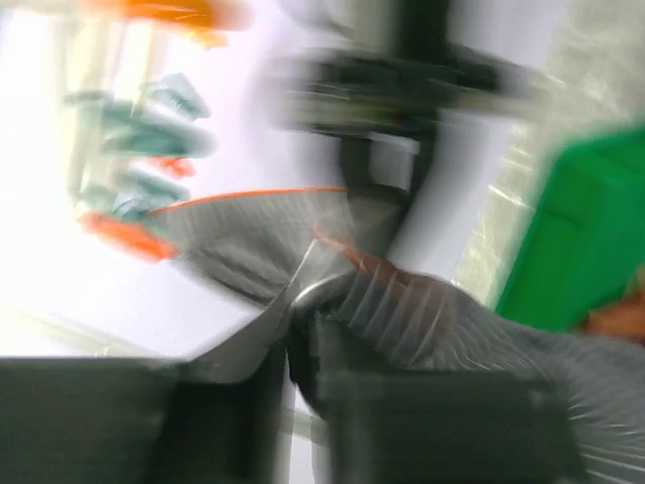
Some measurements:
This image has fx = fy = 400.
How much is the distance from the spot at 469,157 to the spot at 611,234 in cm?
28.3
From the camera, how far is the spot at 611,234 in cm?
33.3
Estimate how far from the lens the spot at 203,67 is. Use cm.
56.1
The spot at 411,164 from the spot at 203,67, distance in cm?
51.6
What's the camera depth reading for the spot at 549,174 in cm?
35.9
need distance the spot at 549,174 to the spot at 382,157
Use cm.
28.8
